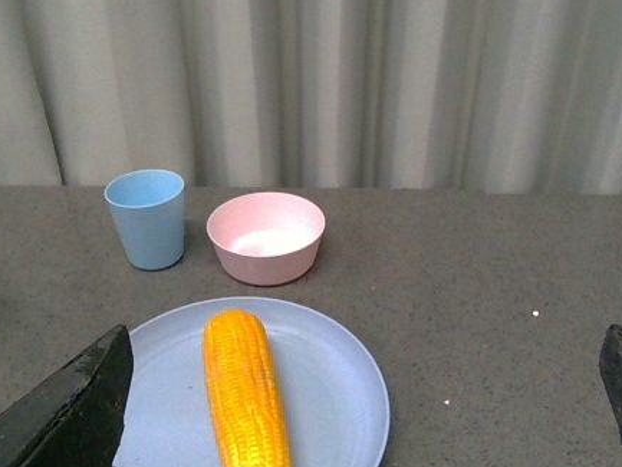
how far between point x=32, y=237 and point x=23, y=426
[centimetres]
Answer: 62.8 centimetres
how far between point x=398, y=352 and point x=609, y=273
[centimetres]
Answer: 25.3 centimetres
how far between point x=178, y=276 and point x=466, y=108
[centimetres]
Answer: 40.5 centimetres
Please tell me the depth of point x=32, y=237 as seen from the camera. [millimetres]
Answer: 638 millimetres
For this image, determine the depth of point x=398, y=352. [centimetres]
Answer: 48.6 centimetres
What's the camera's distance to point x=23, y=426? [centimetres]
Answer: 7.4 centimetres
